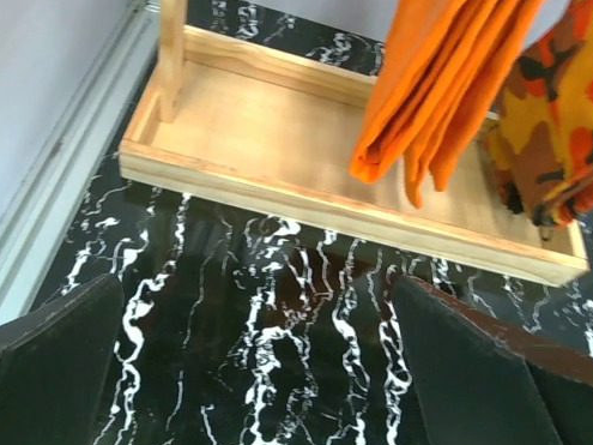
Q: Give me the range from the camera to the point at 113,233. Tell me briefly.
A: Looking through the camera, the point at 113,233 is about 50.0 centimetres away.
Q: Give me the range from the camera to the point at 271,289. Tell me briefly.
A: Looking through the camera, the point at 271,289 is about 51.4 centimetres away.
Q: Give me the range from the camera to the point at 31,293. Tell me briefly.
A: Looking through the camera, the point at 31,293 is about 44.5 centimetres away.
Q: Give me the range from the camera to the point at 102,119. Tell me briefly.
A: Looking through the camera, the point at 102,119 is about 58.6 centimetres away.
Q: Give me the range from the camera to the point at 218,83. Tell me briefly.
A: Looking through the camera, the point at 218,83 is about 65.0 centimetres away.
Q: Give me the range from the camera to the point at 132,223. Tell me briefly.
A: Looking through the camera, the point at 132,223 is about 51.2 centimetres away.
